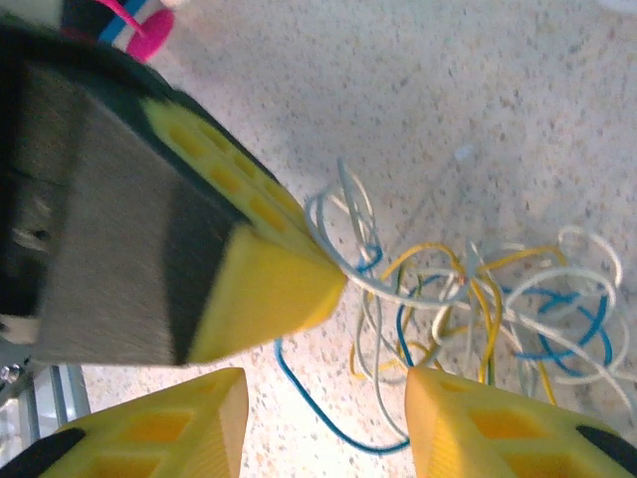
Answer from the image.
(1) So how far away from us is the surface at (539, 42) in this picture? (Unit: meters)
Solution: roughly 0.196 meters
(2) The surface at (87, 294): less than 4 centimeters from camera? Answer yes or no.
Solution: no
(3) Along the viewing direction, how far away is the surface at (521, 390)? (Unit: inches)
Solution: roughly 5.9 inches
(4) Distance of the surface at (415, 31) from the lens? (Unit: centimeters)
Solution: roughly 23.9 centimeters
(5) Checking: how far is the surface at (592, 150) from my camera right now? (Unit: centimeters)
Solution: roughly 16.6 centimeters
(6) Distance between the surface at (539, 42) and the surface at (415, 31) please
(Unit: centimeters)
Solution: roughly 7.4 centimeters
